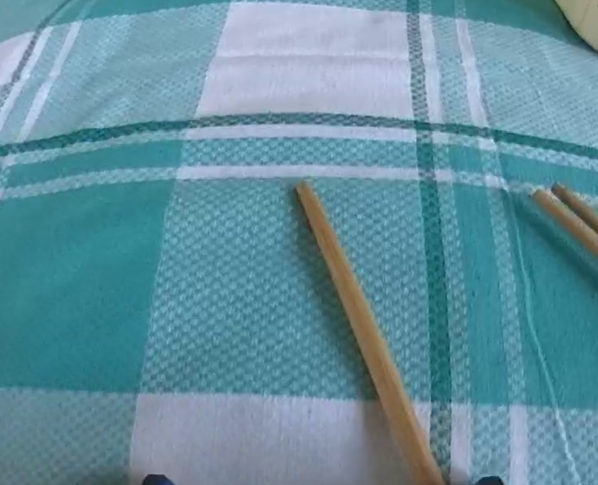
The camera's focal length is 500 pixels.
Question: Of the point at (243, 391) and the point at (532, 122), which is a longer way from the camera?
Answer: point at (532, 122)

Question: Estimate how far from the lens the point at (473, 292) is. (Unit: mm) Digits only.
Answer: 136

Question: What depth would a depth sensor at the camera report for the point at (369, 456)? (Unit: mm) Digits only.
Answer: 114

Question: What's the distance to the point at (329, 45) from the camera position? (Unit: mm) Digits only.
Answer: 194

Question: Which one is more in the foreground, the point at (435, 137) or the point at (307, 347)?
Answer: point at (307, 347)

